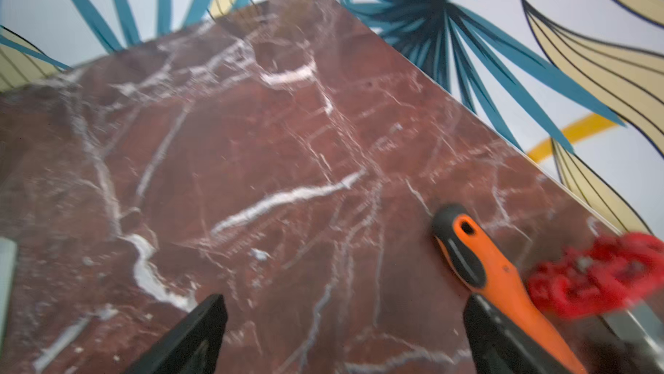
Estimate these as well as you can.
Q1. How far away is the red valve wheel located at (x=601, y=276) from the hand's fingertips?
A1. 11.9 centimetres.

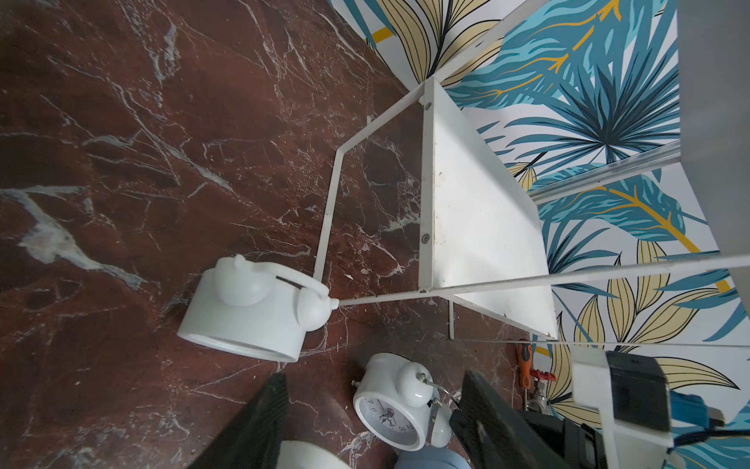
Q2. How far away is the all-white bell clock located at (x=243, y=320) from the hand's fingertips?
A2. 10.8 centimetres.

